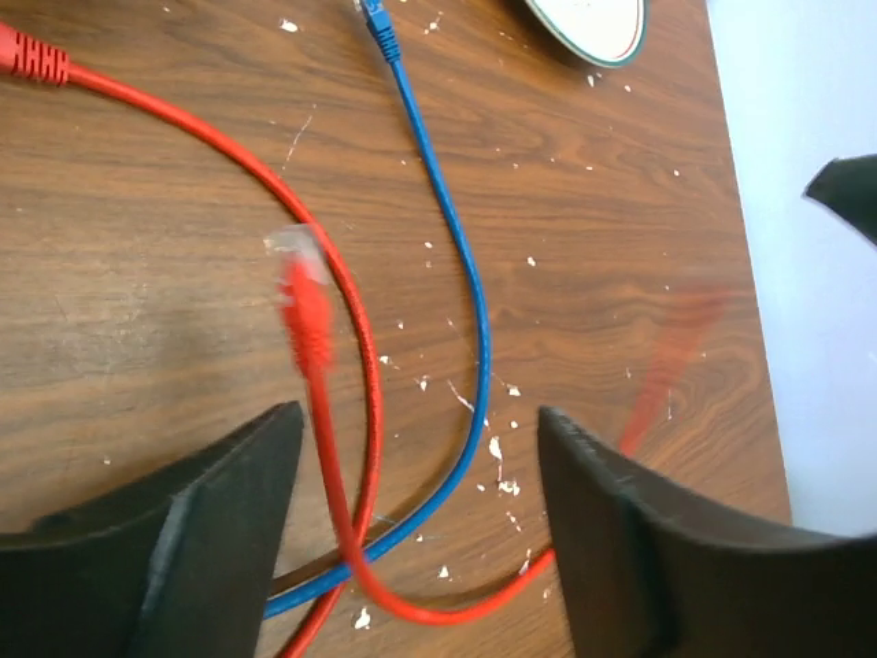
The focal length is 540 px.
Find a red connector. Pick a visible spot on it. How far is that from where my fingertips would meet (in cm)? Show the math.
Where the fingertips would meet: at (417, 421), depth ≈ 14.8 cm
Red connector: at (29, 58), depth ≈ 17.1 cm
Forward = object depth - fingertip depth = 17.1 - 14.8 = 2.3 cm
Right of the fingertips ≈ -12.6 cm
Down from the fingertips ≈ -11.3 cm
Total distance = √(forward² + right² + down²) = √(2.3² + (-12.6)² + (-11.3)²) = 17.1 cm
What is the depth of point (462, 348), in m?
0.287
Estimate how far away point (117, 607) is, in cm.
6.7
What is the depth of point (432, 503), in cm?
25.1
